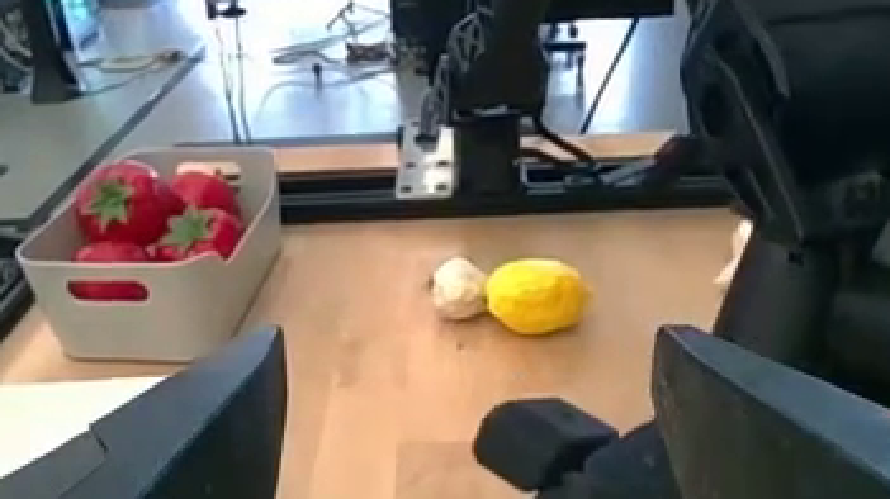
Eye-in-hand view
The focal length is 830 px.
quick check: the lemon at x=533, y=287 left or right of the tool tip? right
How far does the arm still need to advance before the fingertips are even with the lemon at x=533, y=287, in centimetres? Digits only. 39.4
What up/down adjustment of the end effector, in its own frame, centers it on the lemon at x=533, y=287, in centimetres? down 16.0
